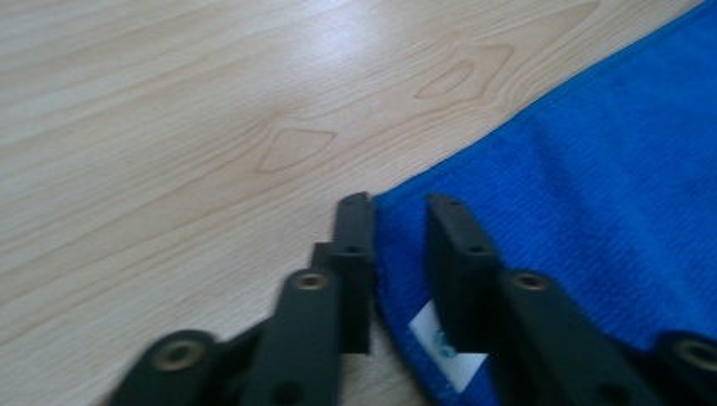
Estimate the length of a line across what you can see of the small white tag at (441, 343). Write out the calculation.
Physical span ~ 1.8 cm
Opposite edges: (414, 316), (472, 374)
Span in pixels = sqrt((472 - 414)**2 + (374 - 316)**2) = 82 px
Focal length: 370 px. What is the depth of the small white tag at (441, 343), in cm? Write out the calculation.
Depth = focal length * physical span / span in pixels = 370 * 1.8 / 82 = 8.1 cm
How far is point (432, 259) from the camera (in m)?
0.089
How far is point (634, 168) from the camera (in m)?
0.124
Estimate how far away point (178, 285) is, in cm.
10.3
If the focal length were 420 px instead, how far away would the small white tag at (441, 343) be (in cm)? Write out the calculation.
Depth = focal length * physical span / span in pixels = 420 * 1.8 / 82 = 9.2 cm
